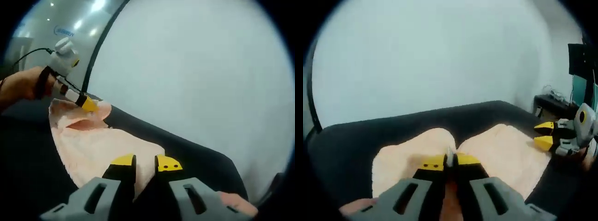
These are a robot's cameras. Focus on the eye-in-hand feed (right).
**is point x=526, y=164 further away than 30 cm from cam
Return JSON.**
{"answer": false}

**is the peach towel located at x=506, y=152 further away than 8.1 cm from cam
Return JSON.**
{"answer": true}

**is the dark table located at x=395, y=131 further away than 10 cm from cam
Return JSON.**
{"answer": true}

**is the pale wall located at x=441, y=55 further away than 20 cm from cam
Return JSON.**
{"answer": true}

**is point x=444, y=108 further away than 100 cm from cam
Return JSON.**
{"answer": false}

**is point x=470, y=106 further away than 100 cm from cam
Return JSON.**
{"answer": false}

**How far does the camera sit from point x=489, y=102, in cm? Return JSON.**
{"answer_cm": 52}

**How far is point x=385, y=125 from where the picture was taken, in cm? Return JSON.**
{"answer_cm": 29}

